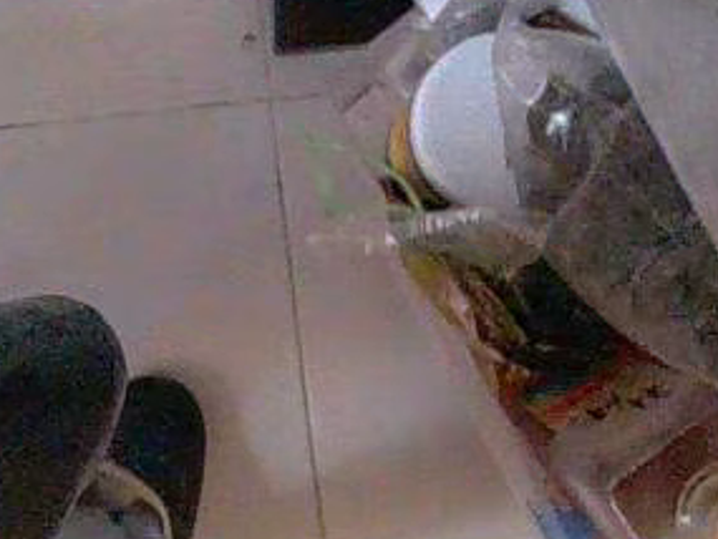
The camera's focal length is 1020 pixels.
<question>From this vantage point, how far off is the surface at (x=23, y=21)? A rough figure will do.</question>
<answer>around 60 cm</answer>
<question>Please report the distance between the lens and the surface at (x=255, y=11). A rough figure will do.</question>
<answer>around 61 cm</answer>
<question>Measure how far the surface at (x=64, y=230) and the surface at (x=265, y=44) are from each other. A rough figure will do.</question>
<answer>around 17 cm</answer>
